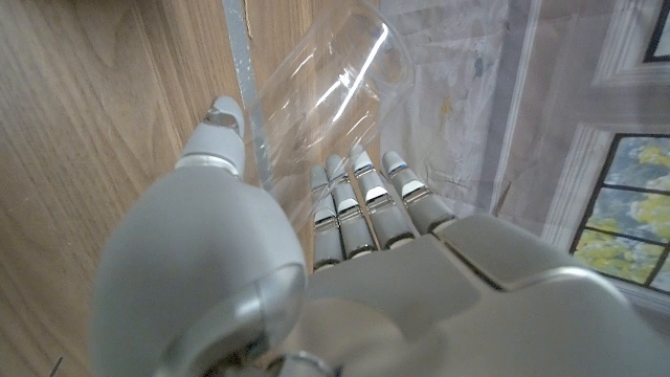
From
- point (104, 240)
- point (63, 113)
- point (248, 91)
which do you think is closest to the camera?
point (63, 113)

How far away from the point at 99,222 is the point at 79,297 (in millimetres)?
50

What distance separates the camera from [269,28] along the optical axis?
23.8 centimetres

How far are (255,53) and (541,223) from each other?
0.41 metres

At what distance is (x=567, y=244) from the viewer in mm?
309

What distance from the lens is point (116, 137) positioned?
16.4 cm

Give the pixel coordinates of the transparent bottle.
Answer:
(315,95)

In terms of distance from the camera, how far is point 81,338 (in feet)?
0.55

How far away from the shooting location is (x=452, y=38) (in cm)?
32.2

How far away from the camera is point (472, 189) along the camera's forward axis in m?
0.36

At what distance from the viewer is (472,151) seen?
0.35m

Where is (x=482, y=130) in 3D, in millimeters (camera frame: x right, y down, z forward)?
(216, -84, 331)

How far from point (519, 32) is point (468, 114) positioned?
0.10 m

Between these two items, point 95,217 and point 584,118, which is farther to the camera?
point 584,118

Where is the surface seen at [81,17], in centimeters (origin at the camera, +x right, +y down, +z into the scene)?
(-15.2, -10.0, 14.3)

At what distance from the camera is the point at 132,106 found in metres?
0.17

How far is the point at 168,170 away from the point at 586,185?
1.472ft

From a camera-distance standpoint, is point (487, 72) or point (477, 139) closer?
point (487, 72)
